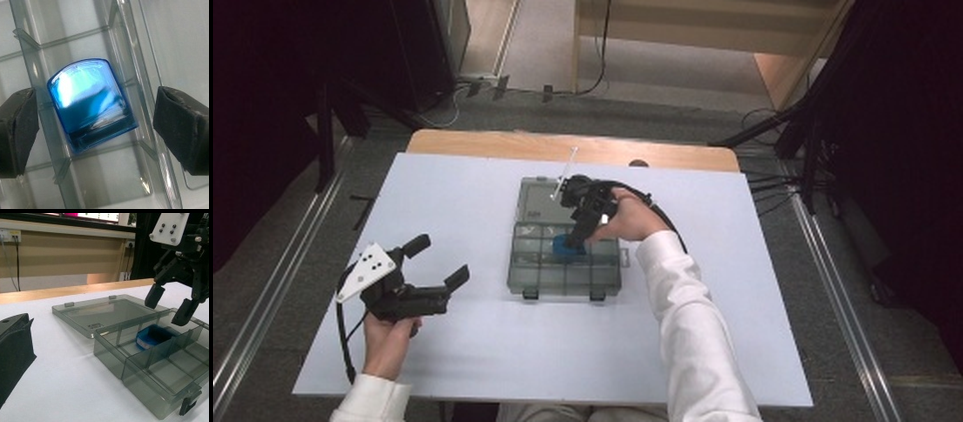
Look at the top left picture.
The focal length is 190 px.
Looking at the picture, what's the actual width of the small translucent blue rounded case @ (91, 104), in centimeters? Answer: approximately 5 centimeters
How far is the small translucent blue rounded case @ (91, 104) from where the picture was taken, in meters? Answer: approximately 0.13 meters
